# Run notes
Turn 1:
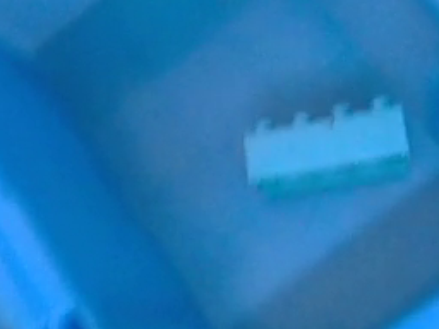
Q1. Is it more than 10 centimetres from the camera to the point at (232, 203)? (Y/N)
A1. Y

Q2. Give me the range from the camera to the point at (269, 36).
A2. 31.1 centimetres

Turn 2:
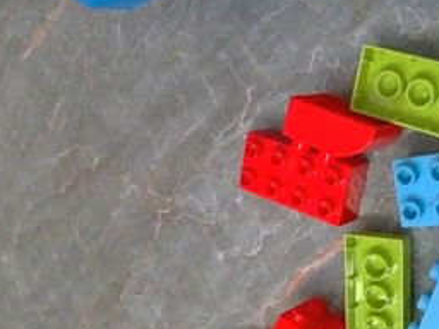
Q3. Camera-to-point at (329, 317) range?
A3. 34.3 centimetres

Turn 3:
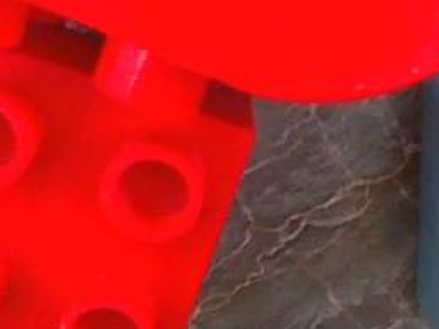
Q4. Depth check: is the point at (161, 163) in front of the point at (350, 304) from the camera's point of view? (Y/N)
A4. Y

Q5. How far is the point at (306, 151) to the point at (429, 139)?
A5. 1.5 centimetres

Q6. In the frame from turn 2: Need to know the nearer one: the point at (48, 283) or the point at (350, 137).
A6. the point at (350, 137)

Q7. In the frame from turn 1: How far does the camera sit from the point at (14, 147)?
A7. 23.3 centimetres

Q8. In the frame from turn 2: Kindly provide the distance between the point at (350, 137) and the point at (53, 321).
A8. 32.1 centimetres

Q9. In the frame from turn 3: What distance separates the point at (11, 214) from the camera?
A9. 6.7 centimetres

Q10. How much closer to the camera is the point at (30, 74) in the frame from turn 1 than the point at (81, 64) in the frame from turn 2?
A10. 14.2 centimetres

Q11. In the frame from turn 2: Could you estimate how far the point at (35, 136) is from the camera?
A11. 50.6 centimetres

